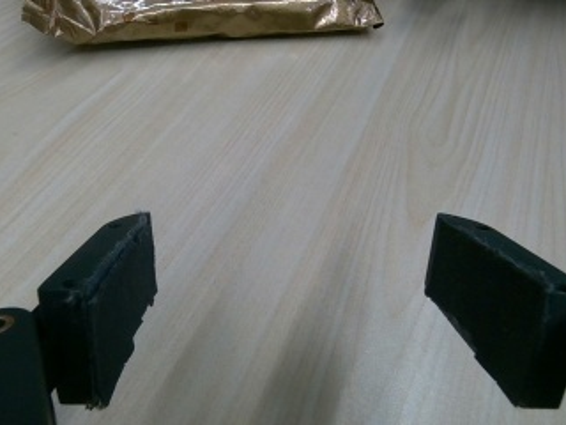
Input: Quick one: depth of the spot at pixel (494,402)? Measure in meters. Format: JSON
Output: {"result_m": 0.131}
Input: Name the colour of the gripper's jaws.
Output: Black, or very dark
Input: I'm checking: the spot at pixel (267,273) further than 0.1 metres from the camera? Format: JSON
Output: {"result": true}
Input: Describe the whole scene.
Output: A shiny gold wrapped package lies on a pale surface with a wood-grain pattern, partly cut off by the top of the view. Two dark gripper jaws reach in from the left and right, open with nothing between them.
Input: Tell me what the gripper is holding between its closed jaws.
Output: The jaws are open and hold nothing.
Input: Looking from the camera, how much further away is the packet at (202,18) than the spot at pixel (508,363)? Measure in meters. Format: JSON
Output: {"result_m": 0.125}
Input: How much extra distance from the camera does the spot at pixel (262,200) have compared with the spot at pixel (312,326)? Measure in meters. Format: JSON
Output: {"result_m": 0.026}
